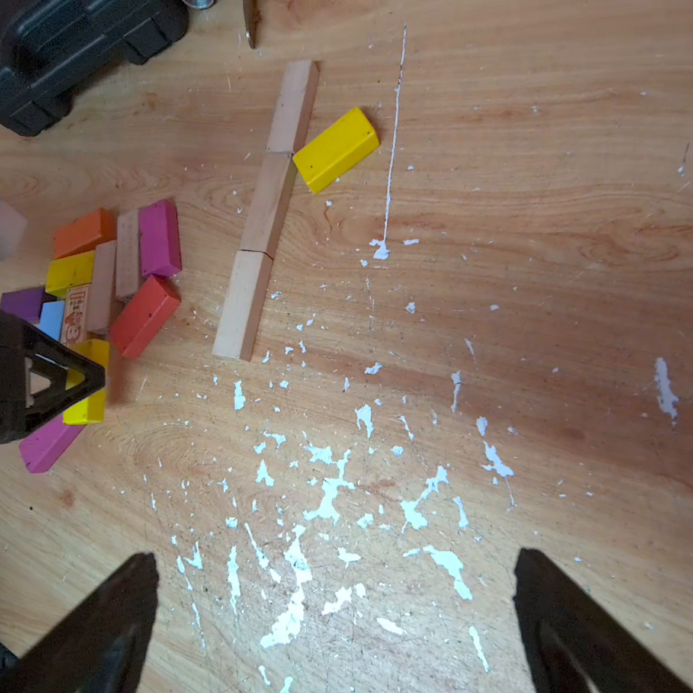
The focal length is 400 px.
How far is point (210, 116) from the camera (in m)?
0.365
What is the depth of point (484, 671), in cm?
20.7
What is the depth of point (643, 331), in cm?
21.4
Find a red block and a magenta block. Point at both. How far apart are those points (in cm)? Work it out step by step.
Red block: pixel (154, 304), depth ≈ 32.1 cm
Magenta block: pixel (161, 262), depth ≈ 32.9 cm
Offset across the image ≈ 3.3 cm
Depth offset = 32.9 - 32.1 = 0.8 cm
Distance = sqrt(offset across the image^2 + depth offset^2) = sqrt(3.3^2 + 0.8^2) = 3.4 cm
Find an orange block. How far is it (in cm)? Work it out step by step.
Pixel: (86, 233)
Opposite edges: (54, 249), (115, 220)
Size in pixels = sqrt((115 - 54)^2 + (249 - 220)^2) = 68 px
Actual size ≈ 6.6 cm
Distance = focal length * actual size / size in pixels = 400 * 6.6 / 68 = 38.8 cm
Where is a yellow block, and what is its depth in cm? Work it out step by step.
Pixel: (347, 141)
Opposite edges: (302, 176), (370, 124)
Size in pixels = sqrt((370 - 302)^2 + (176 - 124)^2) = 86 px
Actual size ≈ 5.9 cm
Distance = focal length * actual size / size in pixels = 400 * 5.9 / 86 = 27.4 cm
